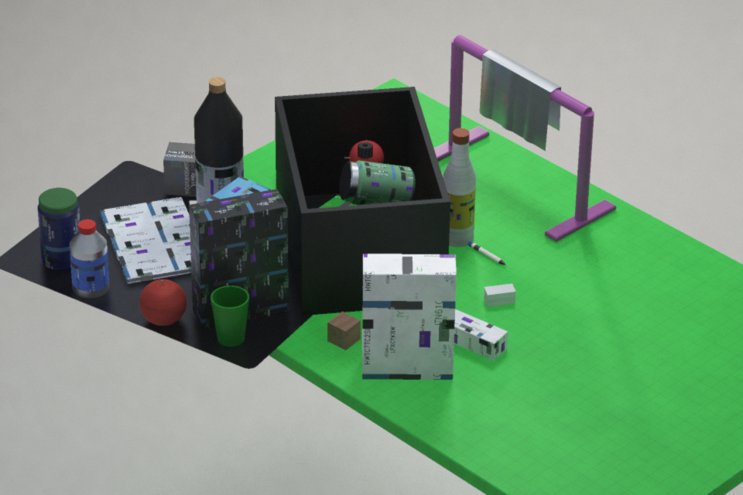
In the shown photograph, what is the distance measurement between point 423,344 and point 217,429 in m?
1.443

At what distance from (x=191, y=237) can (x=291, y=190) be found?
0.216m

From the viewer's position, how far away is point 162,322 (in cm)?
472.8

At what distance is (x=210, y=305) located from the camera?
4.730 meters

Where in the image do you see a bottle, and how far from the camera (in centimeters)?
(89, 261), 477.8 centimeters

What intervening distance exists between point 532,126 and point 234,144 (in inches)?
21.93

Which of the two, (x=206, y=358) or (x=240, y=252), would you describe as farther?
(x=206, y=358)

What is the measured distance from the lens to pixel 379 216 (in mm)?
4689

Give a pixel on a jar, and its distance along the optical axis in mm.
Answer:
(57,227), 4829 mm

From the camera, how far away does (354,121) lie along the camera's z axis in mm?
5009

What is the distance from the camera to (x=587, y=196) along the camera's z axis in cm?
498.5

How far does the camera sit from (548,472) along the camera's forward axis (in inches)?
175.02

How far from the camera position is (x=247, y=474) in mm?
5833

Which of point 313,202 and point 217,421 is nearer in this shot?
point 313,202

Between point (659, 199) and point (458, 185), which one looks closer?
point (458, 185)

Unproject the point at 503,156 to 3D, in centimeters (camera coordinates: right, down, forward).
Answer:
(25.4, -17.5, 521.1)

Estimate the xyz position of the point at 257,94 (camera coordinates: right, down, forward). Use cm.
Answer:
(-29.8, -39.9, 708.5)

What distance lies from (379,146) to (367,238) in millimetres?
316

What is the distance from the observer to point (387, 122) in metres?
5.022
